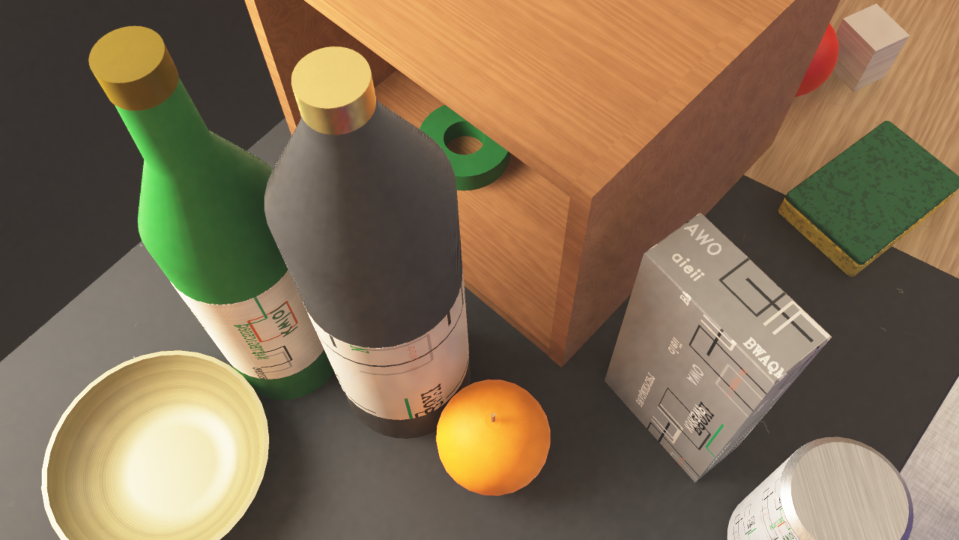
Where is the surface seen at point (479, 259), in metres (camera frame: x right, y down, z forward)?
(0.000, -0.008, 0.623)

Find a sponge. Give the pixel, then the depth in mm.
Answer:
(869, 197), 627 mm

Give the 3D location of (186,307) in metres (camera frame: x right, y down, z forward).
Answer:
(-0.215, 0.028, 0.622)

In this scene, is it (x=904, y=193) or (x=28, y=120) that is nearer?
(x=904, y=193)

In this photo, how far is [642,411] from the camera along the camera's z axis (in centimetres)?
56.1

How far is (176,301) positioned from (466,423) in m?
0.253

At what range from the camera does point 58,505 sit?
528 mm

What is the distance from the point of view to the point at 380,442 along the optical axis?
572 millimetres

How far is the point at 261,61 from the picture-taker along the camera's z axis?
96.0 cm

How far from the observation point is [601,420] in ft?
1.891

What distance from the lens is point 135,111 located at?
0.350 meters

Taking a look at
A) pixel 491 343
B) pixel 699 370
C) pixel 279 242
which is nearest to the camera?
pixel 279 242

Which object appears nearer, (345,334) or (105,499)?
(345,334)

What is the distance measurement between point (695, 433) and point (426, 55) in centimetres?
26.9

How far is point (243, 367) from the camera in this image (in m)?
0.541

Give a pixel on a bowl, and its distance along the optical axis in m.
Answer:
(156,452), 0.567 m

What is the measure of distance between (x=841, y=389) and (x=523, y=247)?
0.242m

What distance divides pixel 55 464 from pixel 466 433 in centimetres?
26.5

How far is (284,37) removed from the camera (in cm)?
58.2
